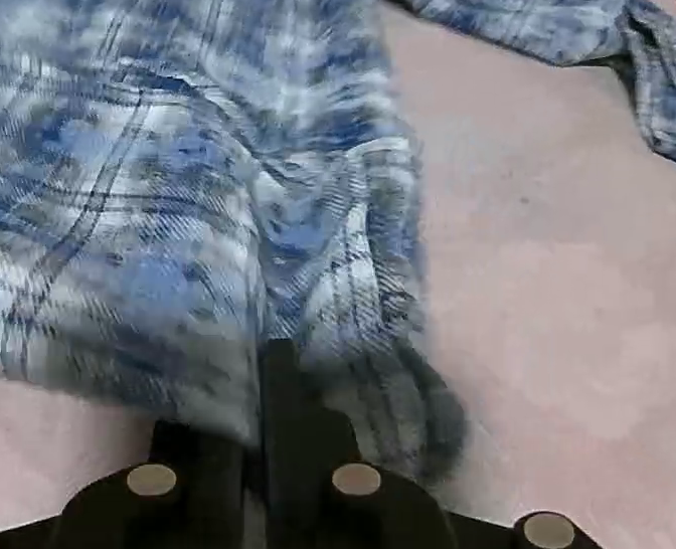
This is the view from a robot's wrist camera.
<question>Give me the range from the camera to the surface at (483, 136). [cm] Return JSON.</question>
<answer>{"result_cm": 26.2}</answer>
<question>please estimate depth for the surface at (399, 38)
[cm] Return JSON.</question>
<answer>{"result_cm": 29.7}</answer>
<question>Along the viewing direction, how far away is the surface at (517, 165)? [cm] Return JSON.</question>
<answer>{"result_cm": 25.4}</answer>
<question>Find the depth of the surface at (599, 234). [cm] Return JSON.</question>
<answer>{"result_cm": 23.8}</answer>
<question>Compare the surface at (362, 150) with the surface at (598, 435): which one is closer to the camera? Return JSON.</question>
<answer>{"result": "surface at (598, 435)"}</answer>
<question>Between the surface at (598, 435) and the surface at (599, 234), what's the distance? [cm] Return JSON.</question>
<answer>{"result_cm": 9.4}</answer>
